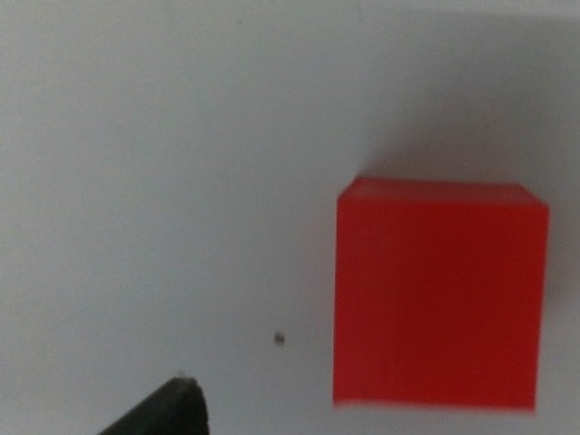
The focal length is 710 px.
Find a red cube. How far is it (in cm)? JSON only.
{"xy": [441, 241], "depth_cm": 16.7}
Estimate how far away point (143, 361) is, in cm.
22.6
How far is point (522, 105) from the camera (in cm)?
20.5
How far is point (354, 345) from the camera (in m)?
0.172
